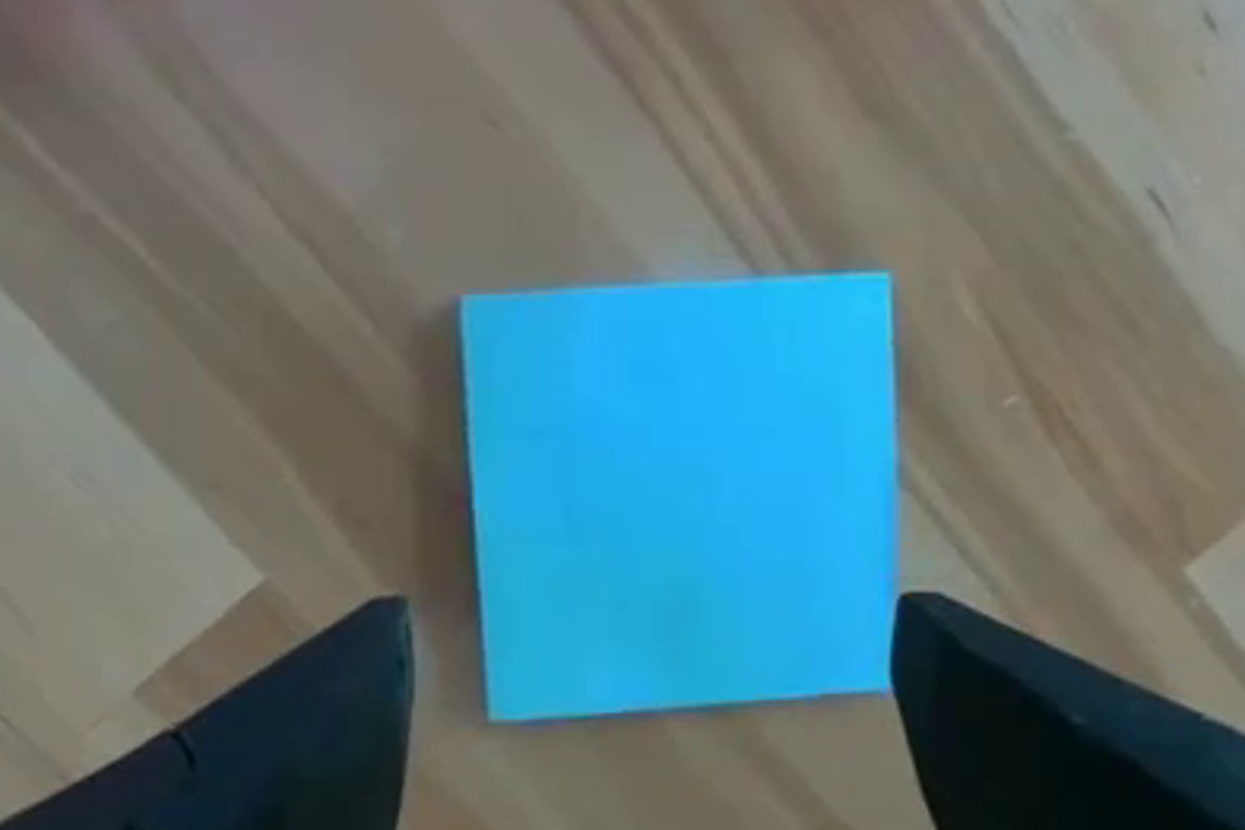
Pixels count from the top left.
For a two-finger grasp, how wide is the light-blue square notepad in cm? Digits only.
7.7
